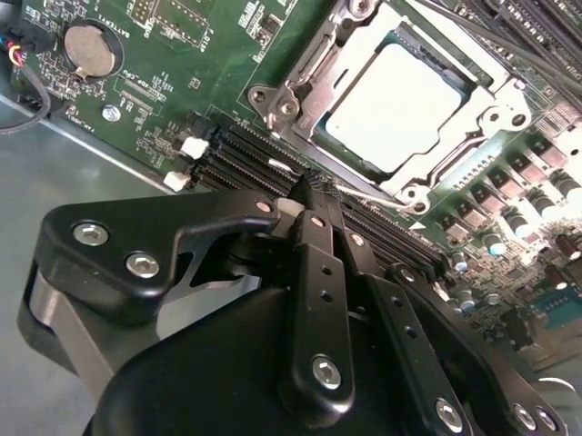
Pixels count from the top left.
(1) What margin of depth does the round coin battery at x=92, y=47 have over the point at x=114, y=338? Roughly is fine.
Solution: 8 centimetres
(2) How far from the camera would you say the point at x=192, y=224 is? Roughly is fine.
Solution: 9 centimetres
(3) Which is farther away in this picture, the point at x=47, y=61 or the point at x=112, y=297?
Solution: The point at x=47, y=61
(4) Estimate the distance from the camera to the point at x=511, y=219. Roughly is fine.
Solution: 18 centimetres
